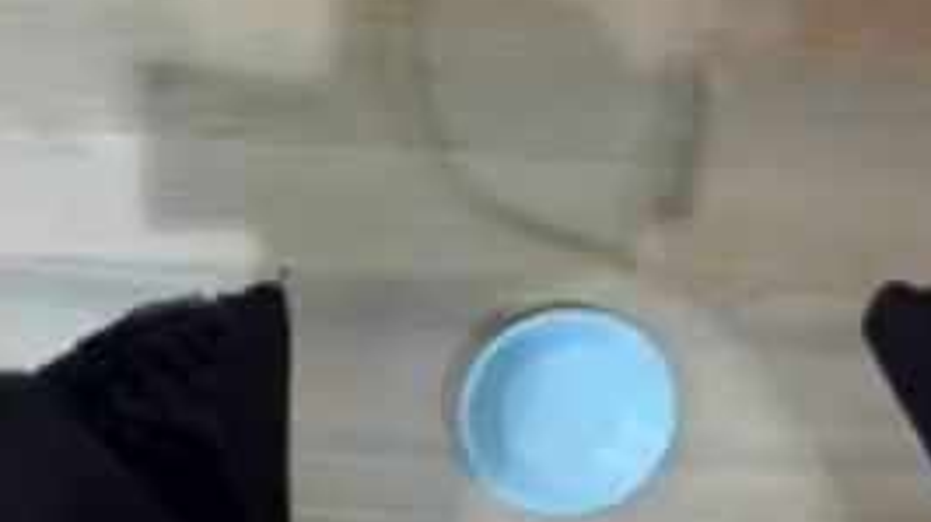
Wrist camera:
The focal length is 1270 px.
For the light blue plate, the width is 80mm.
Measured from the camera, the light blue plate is 470mm away.
